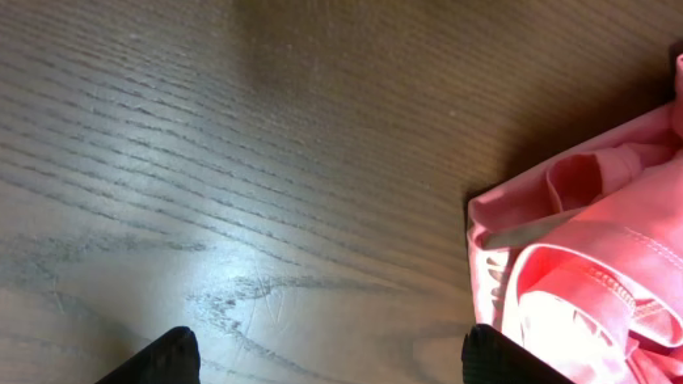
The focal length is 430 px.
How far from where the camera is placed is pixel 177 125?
177mm

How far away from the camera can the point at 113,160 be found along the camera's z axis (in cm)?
17.7

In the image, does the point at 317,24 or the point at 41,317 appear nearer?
the point at 317,24

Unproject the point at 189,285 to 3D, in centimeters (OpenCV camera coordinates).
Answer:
(-7.6, 4.6, 20.9)

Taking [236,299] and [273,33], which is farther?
[236,299]

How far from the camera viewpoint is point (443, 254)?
233 millimetres

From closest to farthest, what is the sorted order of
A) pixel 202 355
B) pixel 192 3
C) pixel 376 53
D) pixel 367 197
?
pixel 192 3
pixel 376 53
pixel 367 197
pixel 202 355

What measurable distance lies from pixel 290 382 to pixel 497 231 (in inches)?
5.83

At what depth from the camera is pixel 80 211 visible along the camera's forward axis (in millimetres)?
183

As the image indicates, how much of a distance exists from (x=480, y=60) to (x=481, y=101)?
0.02 m

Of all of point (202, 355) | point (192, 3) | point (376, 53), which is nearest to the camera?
point (192, 3)

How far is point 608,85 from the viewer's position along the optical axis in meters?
0.21

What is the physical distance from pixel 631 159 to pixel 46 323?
0.941 ft

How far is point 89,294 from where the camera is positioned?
20.0 centimetres

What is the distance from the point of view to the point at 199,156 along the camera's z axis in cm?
18.4

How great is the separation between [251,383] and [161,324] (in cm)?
6.6

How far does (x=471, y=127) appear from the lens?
0.20m

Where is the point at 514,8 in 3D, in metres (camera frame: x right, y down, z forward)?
(0.075, -0.079, 0.185)

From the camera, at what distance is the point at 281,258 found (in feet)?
0.70

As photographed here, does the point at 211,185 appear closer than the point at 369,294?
Yes

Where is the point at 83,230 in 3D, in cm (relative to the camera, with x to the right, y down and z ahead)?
(-11.6, 1.7, 18.6)

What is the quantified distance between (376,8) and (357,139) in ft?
0.18

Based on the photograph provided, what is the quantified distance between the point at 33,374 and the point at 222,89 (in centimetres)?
17.8
